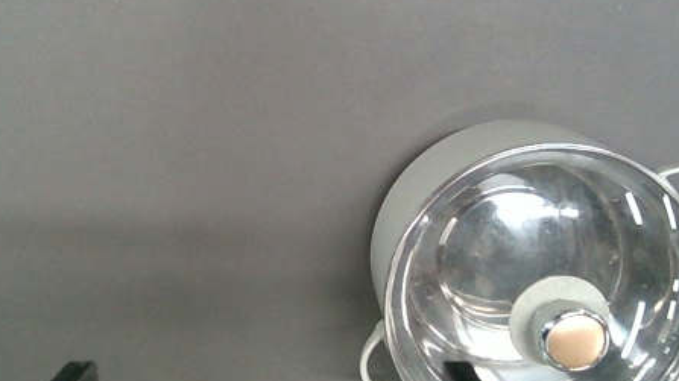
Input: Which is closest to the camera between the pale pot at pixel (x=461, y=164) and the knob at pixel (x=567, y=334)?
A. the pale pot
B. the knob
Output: B. the knob
